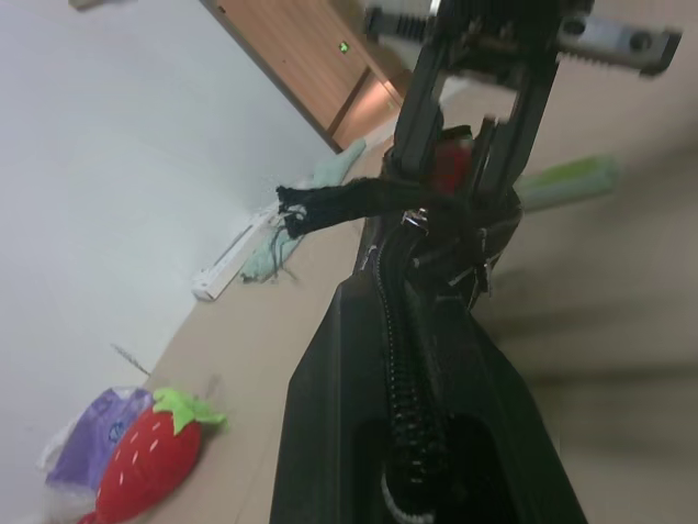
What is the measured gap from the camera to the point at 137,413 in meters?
0.489

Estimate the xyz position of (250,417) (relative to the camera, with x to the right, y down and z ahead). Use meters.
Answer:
(-0.082, 0.130, 0.357)

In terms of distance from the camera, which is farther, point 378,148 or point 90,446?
point 378,148

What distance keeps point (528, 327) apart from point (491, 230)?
0.103 meters

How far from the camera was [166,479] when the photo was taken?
348mm

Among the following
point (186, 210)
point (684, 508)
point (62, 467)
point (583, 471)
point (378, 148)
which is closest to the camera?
point (684, 508)

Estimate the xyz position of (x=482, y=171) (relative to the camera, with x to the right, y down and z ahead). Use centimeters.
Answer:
(4.2, -2.9, 13.8)

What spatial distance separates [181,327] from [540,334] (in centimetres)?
63.8

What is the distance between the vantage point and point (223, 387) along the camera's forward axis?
438 millimetres

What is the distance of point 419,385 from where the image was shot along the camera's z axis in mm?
61

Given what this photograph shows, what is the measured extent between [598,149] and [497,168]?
18.1 cm

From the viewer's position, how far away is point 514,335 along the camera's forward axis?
0.725ft

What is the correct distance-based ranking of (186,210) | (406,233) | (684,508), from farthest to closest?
(186,210)
(684,508)
(406,233)

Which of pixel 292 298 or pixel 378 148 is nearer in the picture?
pixel 292 298

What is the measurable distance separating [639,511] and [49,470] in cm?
52.1

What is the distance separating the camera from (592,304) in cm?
20.1

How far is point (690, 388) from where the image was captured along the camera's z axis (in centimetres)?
14.9

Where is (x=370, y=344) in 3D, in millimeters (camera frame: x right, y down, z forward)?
(3, 13, 67)

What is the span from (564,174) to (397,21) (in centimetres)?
16.1

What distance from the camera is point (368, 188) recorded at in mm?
97

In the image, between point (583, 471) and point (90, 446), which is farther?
point (90, 446)

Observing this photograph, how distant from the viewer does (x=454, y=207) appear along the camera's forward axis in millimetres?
109
